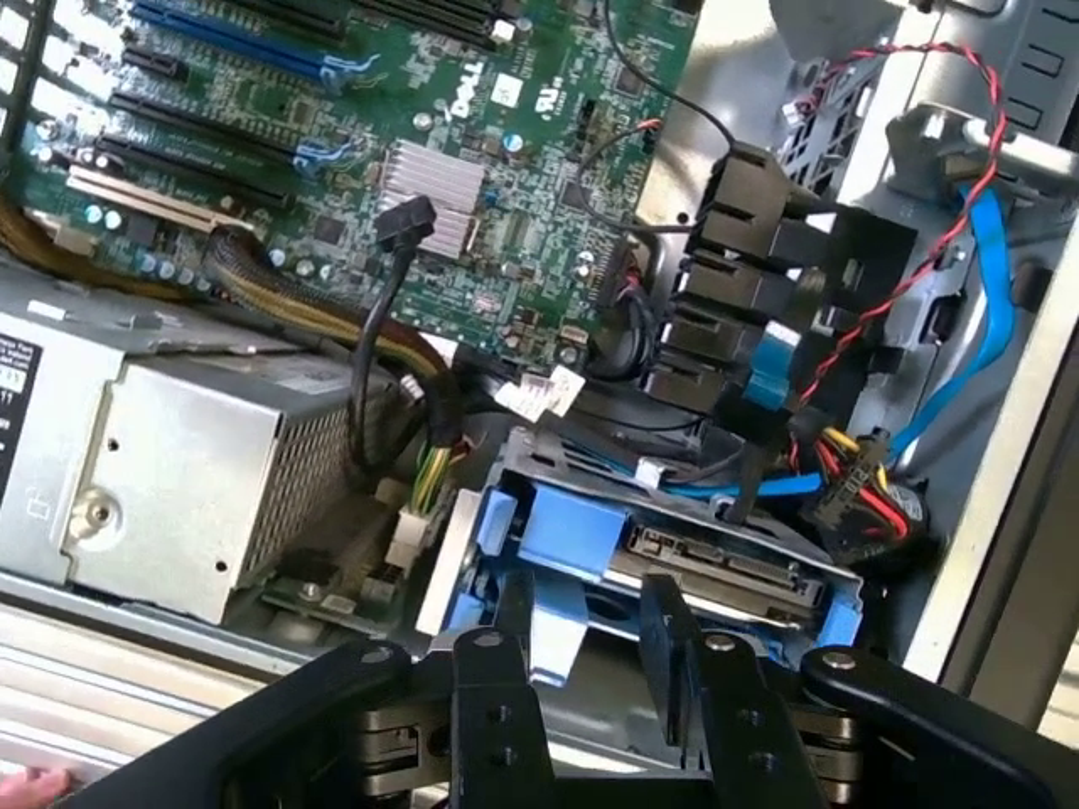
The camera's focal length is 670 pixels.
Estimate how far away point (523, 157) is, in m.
0.32
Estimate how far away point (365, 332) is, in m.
0.23
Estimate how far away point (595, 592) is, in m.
0.24
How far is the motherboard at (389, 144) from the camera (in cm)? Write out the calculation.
True size ≈ 28.8 cm
Endpoints: (38, 66), (636, 199)
Size in the image = sqrt((636 - 38)^2 + (199 - 66)^2) = 613 px
Depth = focal length * true size / size in the image = 670 * 28.8 / 613 = 31.5 cm
